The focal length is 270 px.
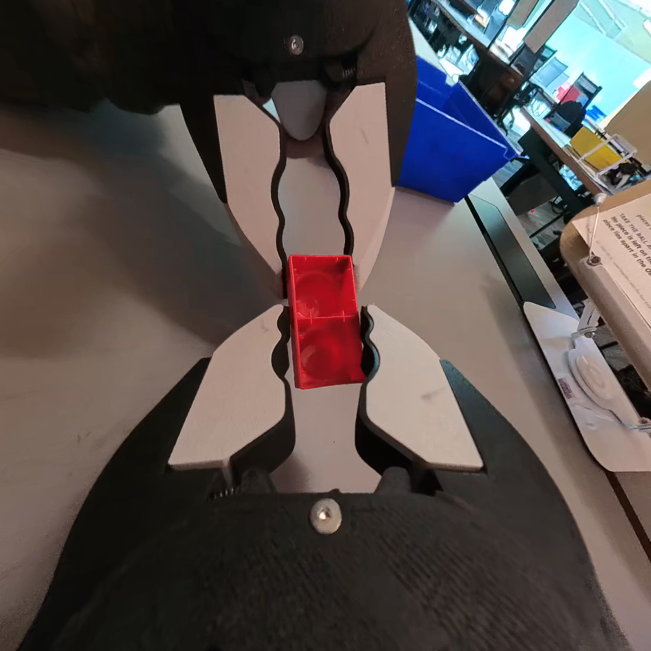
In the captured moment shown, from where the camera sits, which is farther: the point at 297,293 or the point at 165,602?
the point at 297,293

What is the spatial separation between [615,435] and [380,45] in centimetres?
47.6

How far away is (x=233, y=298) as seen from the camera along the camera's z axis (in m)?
0.20

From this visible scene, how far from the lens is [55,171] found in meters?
0.19

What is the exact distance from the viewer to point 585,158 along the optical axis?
5.149 feet

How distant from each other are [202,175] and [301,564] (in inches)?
11.55

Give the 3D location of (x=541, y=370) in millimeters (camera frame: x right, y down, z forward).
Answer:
(273, 56, 345)

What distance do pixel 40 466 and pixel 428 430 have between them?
16.7 centimetres

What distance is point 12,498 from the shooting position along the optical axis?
115 mm

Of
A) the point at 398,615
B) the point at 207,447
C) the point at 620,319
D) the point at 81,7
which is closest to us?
the point at 398,615

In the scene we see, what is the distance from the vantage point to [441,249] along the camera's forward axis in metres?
0.38

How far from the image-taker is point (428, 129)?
338 mm

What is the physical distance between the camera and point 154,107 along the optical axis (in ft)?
0.66

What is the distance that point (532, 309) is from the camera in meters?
0.41

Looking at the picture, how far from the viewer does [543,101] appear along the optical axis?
13.510ft

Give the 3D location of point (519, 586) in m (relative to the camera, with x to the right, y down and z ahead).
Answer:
(0.030, 0.040, 0.042)

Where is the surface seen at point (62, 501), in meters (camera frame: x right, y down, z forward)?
(-0.116, 0.078, 0.120)

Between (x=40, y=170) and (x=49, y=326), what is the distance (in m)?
0.12

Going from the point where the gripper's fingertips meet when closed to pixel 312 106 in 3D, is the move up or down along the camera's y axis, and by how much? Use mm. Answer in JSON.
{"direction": "up", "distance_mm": 103}

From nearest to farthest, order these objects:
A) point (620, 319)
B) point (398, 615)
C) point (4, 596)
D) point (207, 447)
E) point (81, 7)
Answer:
point (398, 615)
point (207, 447)
point (4, 596)
point (81, 7)
point (620, 319)

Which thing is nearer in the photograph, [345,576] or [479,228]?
[345,576]

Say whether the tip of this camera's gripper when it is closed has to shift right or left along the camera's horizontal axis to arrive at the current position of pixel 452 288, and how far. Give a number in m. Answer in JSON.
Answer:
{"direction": "right", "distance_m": 0.161}

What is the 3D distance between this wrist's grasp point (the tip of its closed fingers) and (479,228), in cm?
48.2

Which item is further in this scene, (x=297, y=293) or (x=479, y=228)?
(x=479, y=228)

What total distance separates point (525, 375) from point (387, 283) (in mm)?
201

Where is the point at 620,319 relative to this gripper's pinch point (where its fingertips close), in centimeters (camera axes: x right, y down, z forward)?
(28.5, 0.2, 12.0)

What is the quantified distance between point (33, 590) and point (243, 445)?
0.415 feet
